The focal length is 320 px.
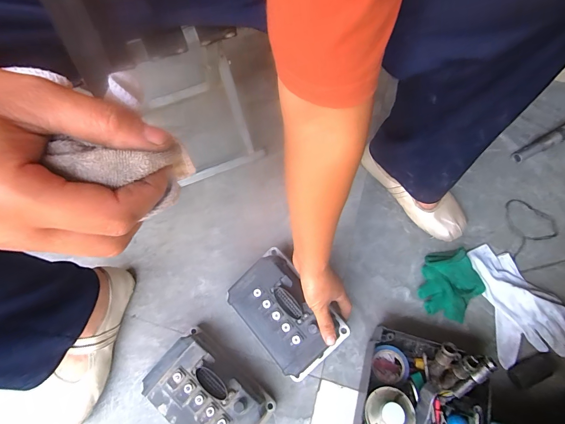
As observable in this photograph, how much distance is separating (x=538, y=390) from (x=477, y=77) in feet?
1.574

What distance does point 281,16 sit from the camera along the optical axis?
8.40 inches

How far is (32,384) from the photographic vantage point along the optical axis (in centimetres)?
43.7

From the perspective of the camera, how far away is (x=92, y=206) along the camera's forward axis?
0.485 feet

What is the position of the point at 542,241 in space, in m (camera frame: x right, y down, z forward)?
(0.485, 0.055, 0.598)

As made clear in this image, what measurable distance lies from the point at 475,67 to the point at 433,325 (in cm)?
42.2

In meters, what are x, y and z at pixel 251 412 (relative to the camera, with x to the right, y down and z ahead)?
(-0.044, 0.284, 0.458)

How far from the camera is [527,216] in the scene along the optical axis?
62.8 centimetres

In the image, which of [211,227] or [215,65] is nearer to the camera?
[215,65]

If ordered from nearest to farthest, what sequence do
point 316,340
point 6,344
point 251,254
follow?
1. point 6,344
2. point 316,340
3. point 251,254

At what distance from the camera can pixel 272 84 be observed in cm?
80.9

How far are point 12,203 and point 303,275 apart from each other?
36.4 cm

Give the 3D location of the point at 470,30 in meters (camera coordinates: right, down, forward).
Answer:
(0.158, -0.152, 0.270)

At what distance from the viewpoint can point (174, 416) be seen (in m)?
0.463

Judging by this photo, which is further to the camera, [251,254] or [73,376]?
[251,254]

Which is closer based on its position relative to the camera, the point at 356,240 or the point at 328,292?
the point at 328,292

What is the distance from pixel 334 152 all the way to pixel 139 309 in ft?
1.577

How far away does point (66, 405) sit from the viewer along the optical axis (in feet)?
1.617

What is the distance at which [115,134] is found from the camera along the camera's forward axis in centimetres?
16.0

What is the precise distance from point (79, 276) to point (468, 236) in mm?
681

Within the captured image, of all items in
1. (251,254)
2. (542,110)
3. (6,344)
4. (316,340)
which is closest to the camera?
(6,344)

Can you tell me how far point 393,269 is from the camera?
0.603 metres

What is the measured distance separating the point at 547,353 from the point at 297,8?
631 millimetres
